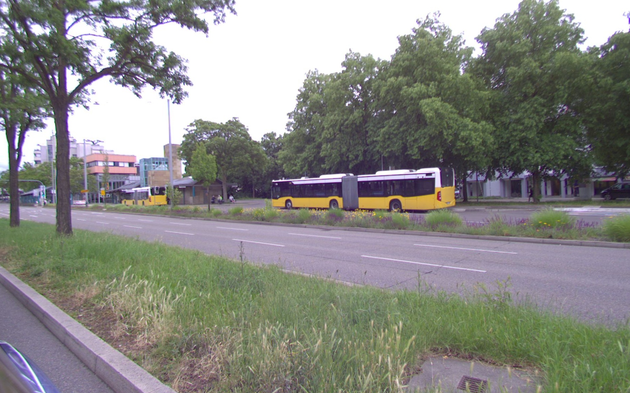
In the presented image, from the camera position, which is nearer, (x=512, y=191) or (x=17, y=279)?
(x=17, y=279)

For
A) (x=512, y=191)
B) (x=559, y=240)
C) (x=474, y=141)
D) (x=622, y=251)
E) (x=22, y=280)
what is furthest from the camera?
(x=512, y=191)

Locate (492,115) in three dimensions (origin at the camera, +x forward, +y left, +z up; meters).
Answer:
(27.28, -13.62, 6.07)

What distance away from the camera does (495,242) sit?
11896 millimetres

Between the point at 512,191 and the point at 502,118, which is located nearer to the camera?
the point at 502,118

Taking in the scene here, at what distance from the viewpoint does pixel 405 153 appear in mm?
31756

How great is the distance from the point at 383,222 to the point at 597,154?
23.1 metres

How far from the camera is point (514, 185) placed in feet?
177

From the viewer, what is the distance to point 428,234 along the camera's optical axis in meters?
14.2

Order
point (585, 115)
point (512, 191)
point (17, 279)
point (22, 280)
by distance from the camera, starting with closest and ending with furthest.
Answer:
1. point (17, 279)
2. point (22, 280)
3. point (585, 115)
4. point (512, 191)

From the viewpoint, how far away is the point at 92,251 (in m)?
7.47

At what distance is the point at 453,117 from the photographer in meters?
24.7

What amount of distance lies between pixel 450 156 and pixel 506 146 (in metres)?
4.17

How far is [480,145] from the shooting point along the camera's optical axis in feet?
85.6

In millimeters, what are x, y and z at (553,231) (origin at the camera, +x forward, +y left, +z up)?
(11846, -7943, -1144)

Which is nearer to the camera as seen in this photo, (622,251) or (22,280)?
(22,280)

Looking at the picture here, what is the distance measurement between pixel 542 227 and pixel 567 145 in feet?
53.0

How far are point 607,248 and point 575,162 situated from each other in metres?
20.4

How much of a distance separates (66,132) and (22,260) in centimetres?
528

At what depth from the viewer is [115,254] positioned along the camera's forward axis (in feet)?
24.9

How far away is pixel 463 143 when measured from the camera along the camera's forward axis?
2375 centimetres

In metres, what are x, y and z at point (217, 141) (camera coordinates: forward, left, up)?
(48.47, 13.56, 7.37)

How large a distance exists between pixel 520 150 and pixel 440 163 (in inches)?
223
